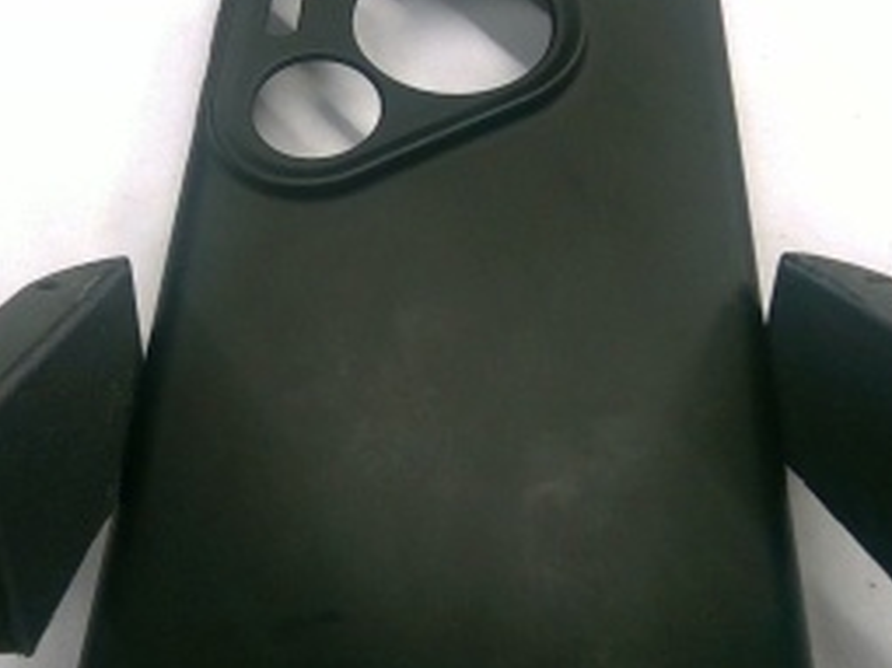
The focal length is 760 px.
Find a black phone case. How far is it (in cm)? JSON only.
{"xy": [452, 536], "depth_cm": 7.7}
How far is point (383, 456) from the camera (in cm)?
8.1
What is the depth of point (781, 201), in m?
0.113
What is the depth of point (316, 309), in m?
0.087
